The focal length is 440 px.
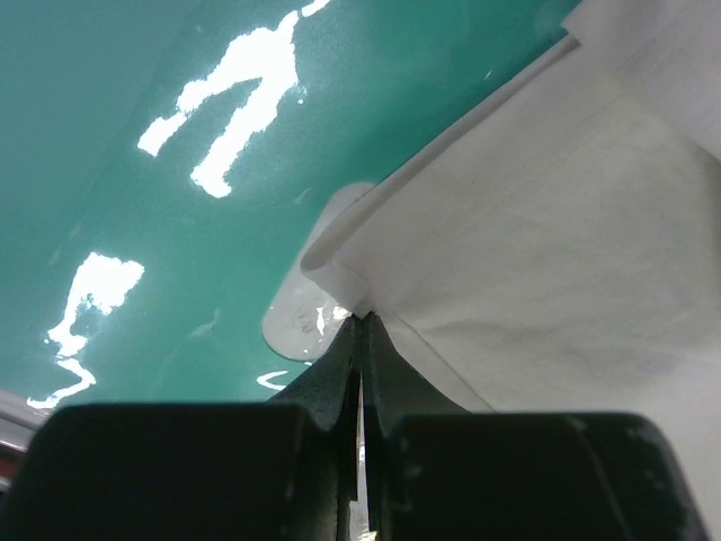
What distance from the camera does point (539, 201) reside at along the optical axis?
14.8 centimetres

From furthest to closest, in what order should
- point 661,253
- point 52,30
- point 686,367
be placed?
point 686,367 → point 661,253 → point 52,30

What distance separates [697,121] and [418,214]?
89 millimetres

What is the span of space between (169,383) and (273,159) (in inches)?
4.51

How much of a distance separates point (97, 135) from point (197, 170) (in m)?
0.034

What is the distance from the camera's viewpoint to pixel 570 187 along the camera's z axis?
146 millimetres

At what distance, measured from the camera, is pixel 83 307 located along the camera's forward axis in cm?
17.7

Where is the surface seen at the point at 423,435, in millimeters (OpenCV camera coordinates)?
(4, 12, 32)

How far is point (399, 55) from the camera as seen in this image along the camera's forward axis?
130 millimetres

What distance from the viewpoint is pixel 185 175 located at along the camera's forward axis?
0.149 m

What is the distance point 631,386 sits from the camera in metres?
0.183

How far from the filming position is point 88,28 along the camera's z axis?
0.425 feet

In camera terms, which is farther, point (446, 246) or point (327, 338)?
point (327, 338)

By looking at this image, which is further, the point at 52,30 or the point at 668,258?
the point at 668,258

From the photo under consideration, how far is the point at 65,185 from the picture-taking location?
0.501ft

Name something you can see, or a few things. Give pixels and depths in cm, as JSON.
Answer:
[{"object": "hem", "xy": [363, 286], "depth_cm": 16.4}]

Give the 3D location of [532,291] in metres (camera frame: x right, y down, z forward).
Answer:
(0.061, 0.007, 0.164)

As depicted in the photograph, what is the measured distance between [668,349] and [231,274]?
0.175m
